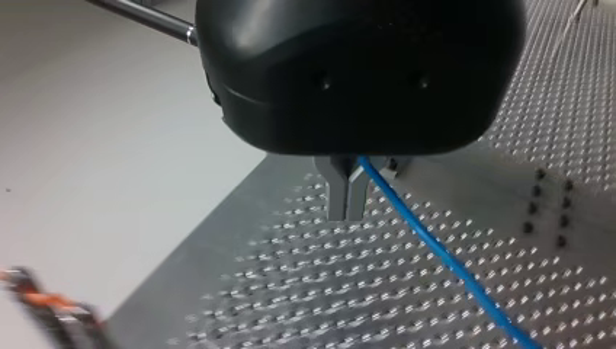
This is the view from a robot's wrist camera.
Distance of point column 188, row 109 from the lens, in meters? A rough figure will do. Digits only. 0.51
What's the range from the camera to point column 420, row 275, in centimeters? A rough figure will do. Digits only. 37
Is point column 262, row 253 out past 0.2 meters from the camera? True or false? True.
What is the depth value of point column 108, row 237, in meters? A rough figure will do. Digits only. 0.36
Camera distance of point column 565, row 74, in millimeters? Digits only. 651
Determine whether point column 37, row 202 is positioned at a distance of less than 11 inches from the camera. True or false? False.
